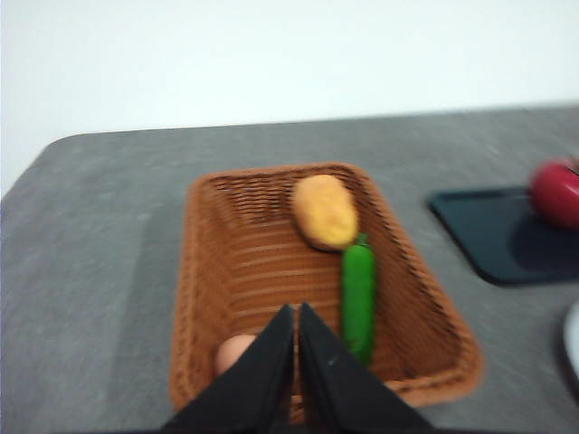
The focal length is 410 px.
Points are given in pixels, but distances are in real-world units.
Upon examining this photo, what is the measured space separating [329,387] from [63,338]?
34.7 cm

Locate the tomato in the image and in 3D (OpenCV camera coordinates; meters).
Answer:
[558, 192], at (0.279, -0.027, 0.439)

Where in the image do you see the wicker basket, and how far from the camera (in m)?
(227, 272), 0.393 m

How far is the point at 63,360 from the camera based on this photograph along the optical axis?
33.2 cm

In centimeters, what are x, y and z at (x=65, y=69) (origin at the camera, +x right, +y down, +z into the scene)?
(-35.3, -22.8, 63.2)

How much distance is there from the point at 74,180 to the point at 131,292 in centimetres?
26.4

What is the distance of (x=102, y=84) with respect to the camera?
2.150 feet

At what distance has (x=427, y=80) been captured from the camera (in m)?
0.730

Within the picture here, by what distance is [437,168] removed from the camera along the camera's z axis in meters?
0.593

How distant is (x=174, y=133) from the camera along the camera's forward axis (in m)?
0.700

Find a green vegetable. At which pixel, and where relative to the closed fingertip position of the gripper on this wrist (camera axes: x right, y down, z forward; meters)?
(359, 289), offset (0.051, 0.030, 0.217)

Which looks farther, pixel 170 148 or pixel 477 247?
pixel 170 148

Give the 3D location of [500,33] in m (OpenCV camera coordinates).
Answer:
(0.347, -0.312, 0.700)

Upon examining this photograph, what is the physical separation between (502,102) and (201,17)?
0.562 m

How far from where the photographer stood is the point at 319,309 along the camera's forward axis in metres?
0.362

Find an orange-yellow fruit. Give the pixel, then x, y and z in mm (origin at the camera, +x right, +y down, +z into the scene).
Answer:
[325,211], at (28, -6, 393)

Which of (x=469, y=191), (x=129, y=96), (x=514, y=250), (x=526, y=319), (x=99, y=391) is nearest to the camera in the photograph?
(x=99, y=391)

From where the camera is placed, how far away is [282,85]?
69.8 centimetres

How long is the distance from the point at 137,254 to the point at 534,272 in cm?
40.4

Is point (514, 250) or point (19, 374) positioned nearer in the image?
point (19, 374)

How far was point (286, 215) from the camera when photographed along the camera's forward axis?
1.543 ft
